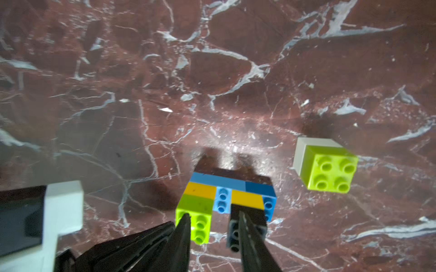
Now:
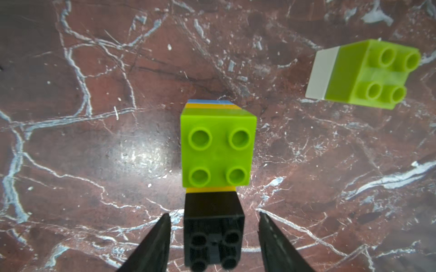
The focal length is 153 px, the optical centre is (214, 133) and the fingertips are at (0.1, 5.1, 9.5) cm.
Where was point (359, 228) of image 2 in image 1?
[366, 268]
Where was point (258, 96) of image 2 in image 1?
[256, 166]
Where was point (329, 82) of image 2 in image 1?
[302, 166]
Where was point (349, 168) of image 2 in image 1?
[345, 217]
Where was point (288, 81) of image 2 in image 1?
[277, 156]
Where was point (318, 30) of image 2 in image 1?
[297, 123]
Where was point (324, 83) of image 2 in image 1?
[299, 165]
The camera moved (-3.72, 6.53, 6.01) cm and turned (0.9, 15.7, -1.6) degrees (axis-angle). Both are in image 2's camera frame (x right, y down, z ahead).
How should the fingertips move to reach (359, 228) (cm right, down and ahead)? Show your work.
Same point in image 1: (366, 268)
Lens distortion: small
Without the rotation = (366, 268) rotated by (-0.9, -15.7, 1.6) degrees = (298, 249)
Parallax in x = 298 - 359 = -61 px
Pixels from centre = 298 - 214 = 84 px
Depth = (focal length * move right - pixels from centre * move ahead) / parallax = (153 * (-3.72) - 84 * 6.01) / (-61) = (-569.16 - 504.84) / (-61) = -1074 / (-61) = 17.6 cm
Right of the camera: about 16.7 cm
Down from the camera: about 10.3 cm
From the fingertips = (right, down, depth) - fingertips = (16.7, 10.3, 17.6) - (0.1, 5.1, 9.5) = (16.6, 5.2, 8.1) cm
Would closing now pinch that exact spot? no
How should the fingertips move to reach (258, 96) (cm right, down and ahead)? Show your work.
Same point in image 1: (256, 166)
Lens distortion: small, but non-square pixels can throw off triangulation
Depth by eye: about 12.1 cm
Right of the camera: about 3.5 cm
Down from the camera: about -2.7 cm
From the fingertips = (right, down, depth) - fingertips = (3.5, -2.7, 12.1) - (0.1, 5.1, 9.5) = (3.4, -7.8, 2.6) cm
Would closing now pinch that exact spot? no
